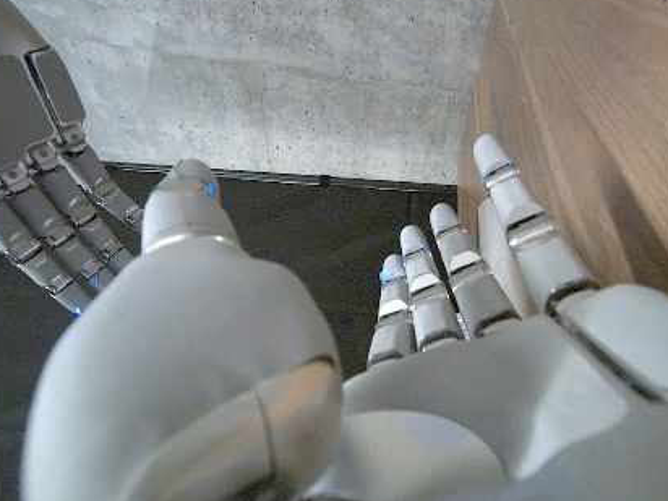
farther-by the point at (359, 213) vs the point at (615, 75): 23.7 inches
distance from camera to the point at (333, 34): 29.8 inches
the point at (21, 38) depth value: 9.6 inches
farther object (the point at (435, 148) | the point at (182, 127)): The point at (182, 127)
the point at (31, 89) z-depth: 10.0 inches
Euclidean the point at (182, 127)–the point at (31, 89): 31.7 inches
